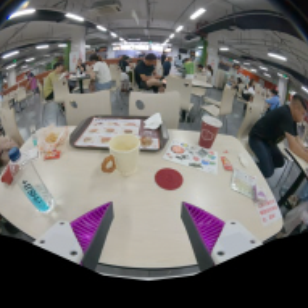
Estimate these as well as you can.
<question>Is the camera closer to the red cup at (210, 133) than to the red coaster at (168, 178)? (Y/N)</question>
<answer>N</answer>
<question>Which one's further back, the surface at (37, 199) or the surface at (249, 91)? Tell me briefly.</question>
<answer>The surface at (249, 91) is the farther one.</answer>
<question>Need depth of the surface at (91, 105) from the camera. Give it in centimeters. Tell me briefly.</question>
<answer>It's about 83.6 cm away.</answer>
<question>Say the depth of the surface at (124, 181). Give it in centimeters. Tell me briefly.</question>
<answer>Maybe 41.7 cm.</answer>
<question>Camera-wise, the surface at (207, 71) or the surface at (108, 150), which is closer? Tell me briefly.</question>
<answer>That would be the surface at (108, 150).</answer>
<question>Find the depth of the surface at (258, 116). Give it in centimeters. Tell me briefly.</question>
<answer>About 131.0 cm from the camera.</answer>
